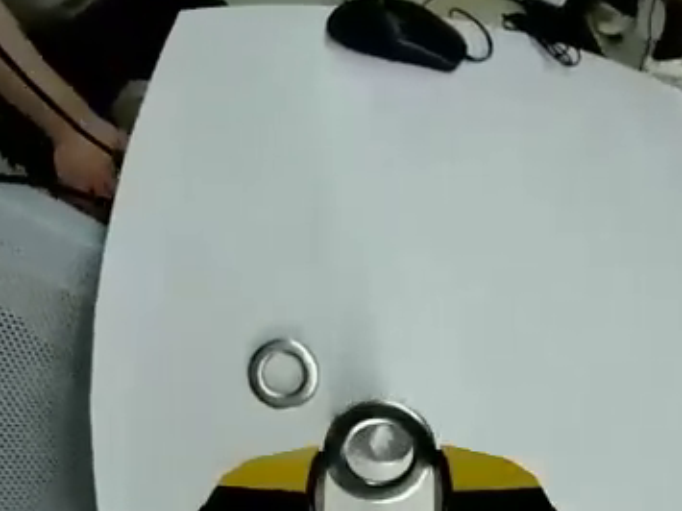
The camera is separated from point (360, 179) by 25.2 cm.
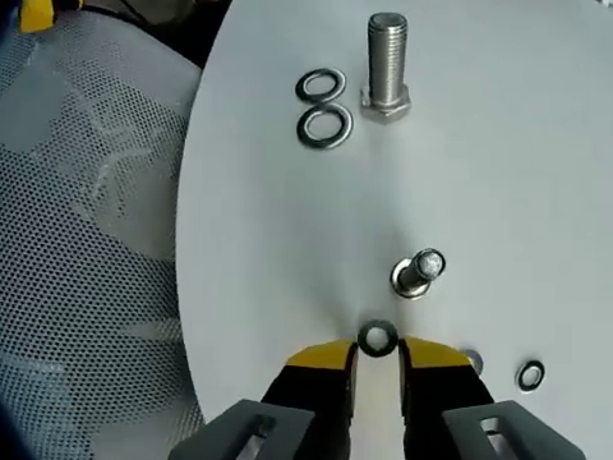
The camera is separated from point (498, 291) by 11.1 cm.
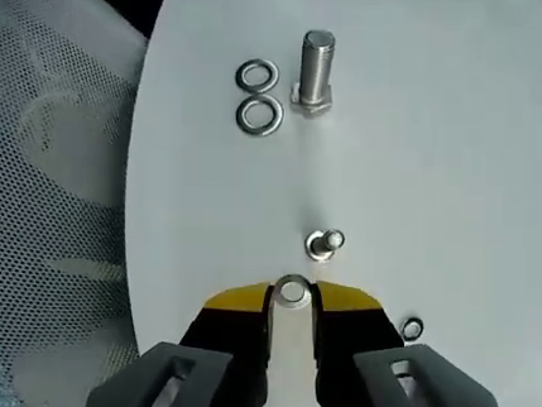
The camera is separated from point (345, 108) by 19.4 cm.
